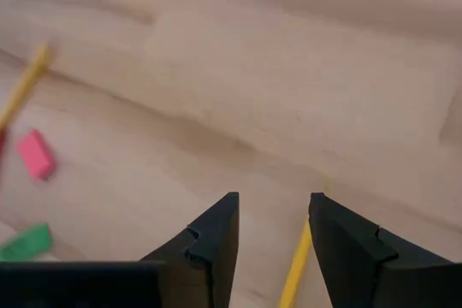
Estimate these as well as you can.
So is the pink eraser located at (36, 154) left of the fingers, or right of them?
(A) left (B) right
(A) left
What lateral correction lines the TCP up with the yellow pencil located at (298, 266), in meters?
right 0.019 m
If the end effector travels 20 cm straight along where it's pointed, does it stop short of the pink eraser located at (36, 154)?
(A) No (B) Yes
(A) No
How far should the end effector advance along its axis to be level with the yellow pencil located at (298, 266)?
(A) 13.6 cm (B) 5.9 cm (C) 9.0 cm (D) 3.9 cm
(D) 3.9 cm
